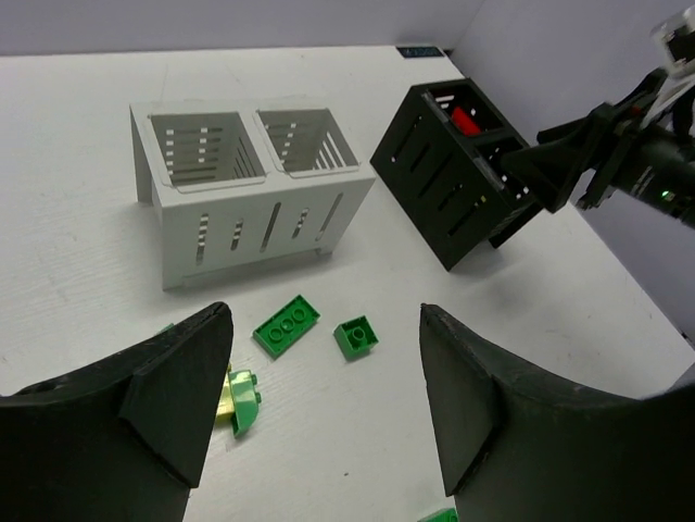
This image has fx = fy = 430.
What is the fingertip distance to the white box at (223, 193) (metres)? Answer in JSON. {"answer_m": 0.208}
